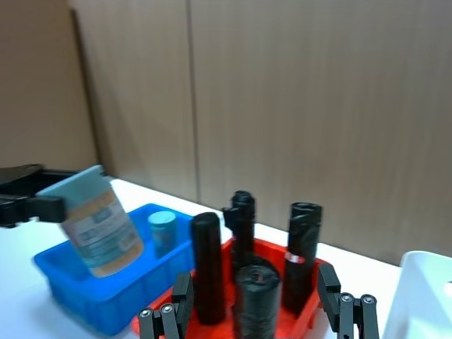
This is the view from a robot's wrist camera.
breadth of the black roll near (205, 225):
3 centimeters
